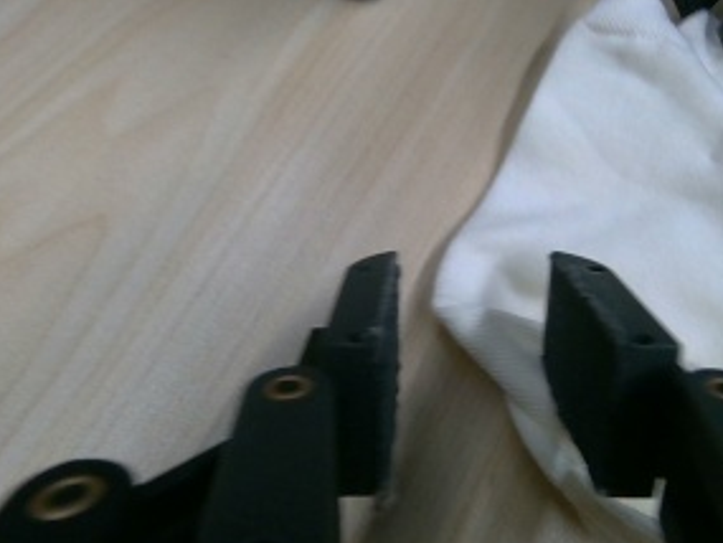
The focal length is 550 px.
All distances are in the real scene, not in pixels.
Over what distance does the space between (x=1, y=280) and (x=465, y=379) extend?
10.1cm

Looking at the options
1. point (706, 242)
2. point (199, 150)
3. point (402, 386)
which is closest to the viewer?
point (706, 242)

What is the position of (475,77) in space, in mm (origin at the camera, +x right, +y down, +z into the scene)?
(32, -53, 148)

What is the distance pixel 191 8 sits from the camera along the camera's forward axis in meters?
0.154

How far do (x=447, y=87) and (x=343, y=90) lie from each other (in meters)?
0.028

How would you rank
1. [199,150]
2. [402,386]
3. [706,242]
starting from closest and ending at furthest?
[706,242] → [402,386] → [199,150]

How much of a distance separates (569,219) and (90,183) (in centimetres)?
10.8

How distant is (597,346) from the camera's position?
73 millimetres

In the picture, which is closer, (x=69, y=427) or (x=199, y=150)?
(x=69, y=427)

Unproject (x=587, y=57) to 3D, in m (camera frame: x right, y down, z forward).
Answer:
(0.052, -0.049, 0.120)

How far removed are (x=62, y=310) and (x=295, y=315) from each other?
48mm

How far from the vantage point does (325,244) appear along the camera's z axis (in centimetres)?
12.9

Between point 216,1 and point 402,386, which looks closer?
point 402,386

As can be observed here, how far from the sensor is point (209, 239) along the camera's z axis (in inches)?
5.10

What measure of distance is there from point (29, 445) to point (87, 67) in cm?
9.1

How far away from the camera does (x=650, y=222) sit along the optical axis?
0.336 ft

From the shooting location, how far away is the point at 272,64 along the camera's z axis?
0.485 feet

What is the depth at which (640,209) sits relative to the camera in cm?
10.5

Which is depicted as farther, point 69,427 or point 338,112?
point 338,112

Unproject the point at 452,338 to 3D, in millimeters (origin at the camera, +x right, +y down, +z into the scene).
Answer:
(19, 14, 110)

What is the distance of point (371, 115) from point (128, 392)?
0.085 m

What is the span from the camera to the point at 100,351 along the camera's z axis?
120mm

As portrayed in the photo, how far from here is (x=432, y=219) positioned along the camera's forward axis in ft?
0.432
